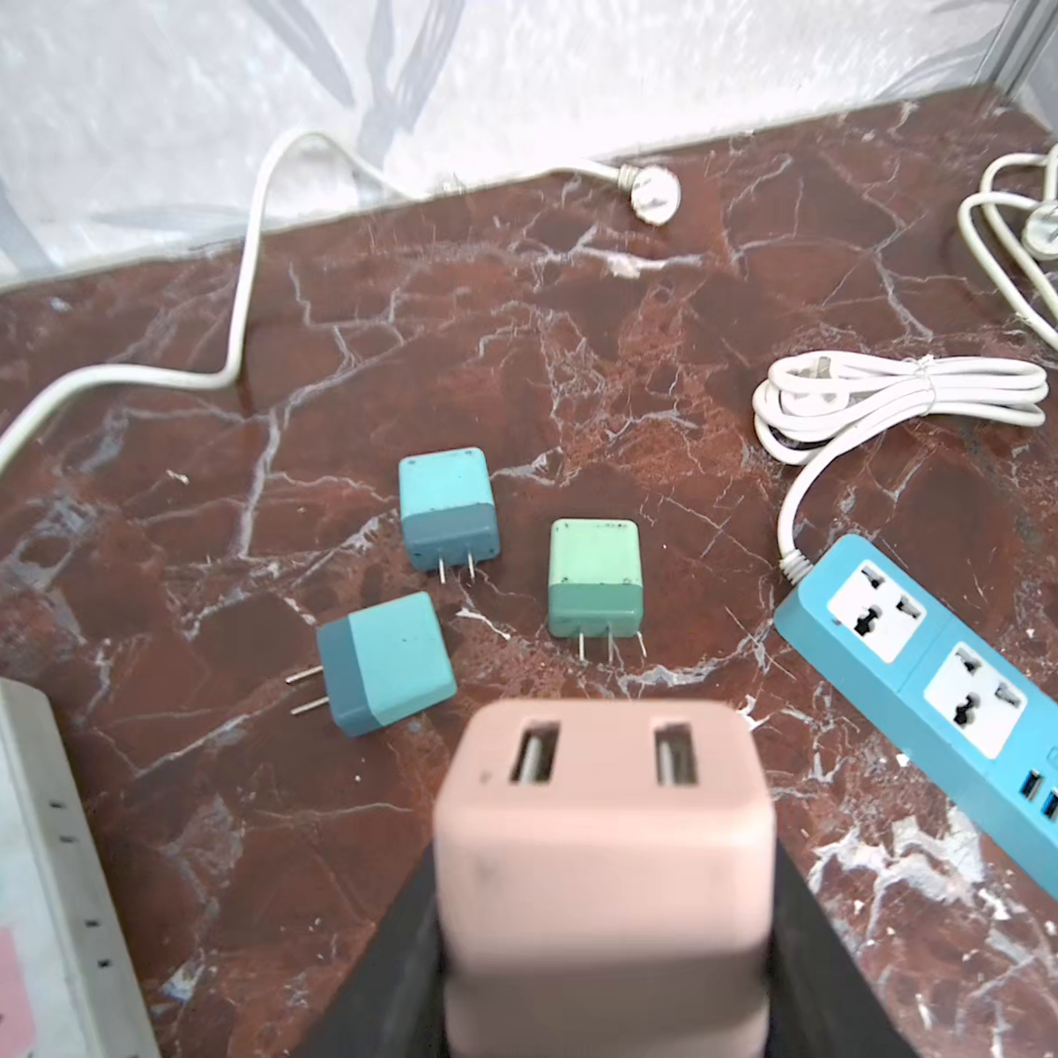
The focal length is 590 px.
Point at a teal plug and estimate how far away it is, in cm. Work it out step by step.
Location: (386, 666)
Opposite edges: (347, 615), (384, 725)
Size in pixels = sqrt((384 - 347)^2 + (725 - 615)^2) = 116 px
Real size: about 4.4 cm
Depth = focal length * real size / size in pixels = 590 * 4.4 / 116 = 22.4 cm
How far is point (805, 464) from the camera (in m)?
0.329
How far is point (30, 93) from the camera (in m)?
0.313
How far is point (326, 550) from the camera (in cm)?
28.4
